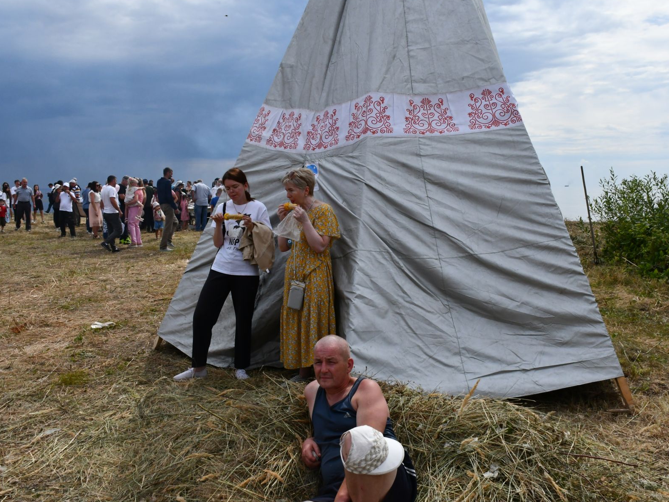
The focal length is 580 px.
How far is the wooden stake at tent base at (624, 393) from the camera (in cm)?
379.3
